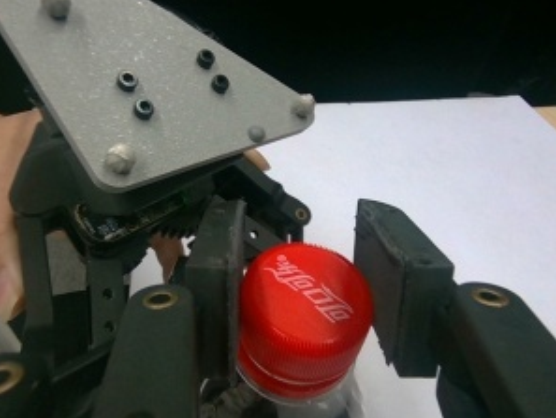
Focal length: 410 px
The ridged red cap near (302,317) is at a depth of 9 cm.
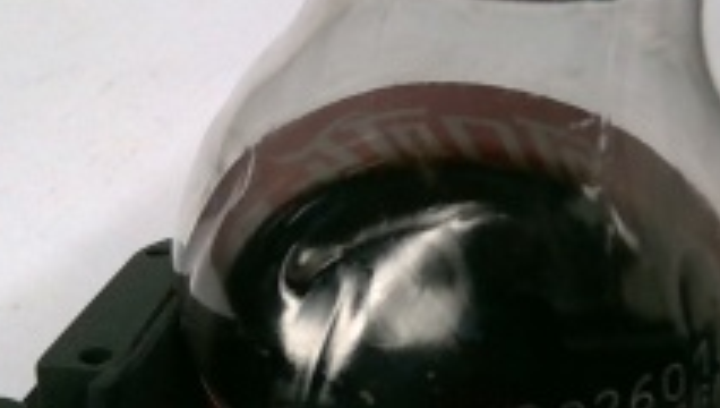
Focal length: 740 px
The bottle near (477,379) is at a depth of 6 cm.
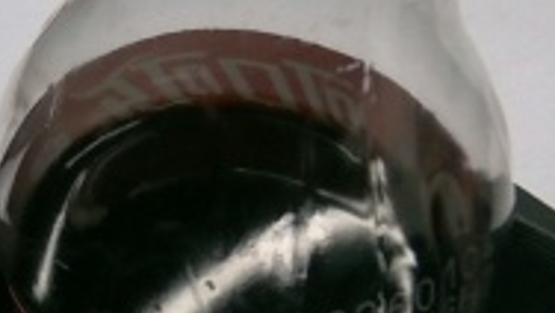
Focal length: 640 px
The spot at pixel (149,149) is at a depth of 7 cm.
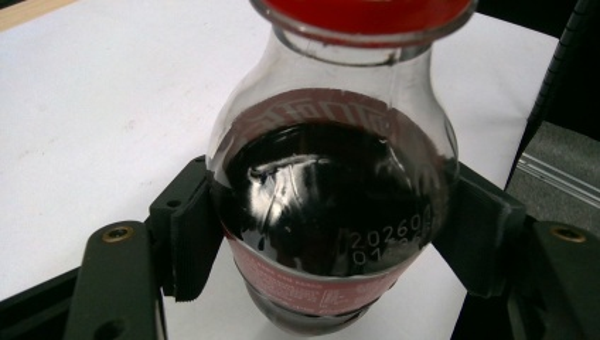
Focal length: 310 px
The spot at pixel (582,166) is at a depth of 105 cm.
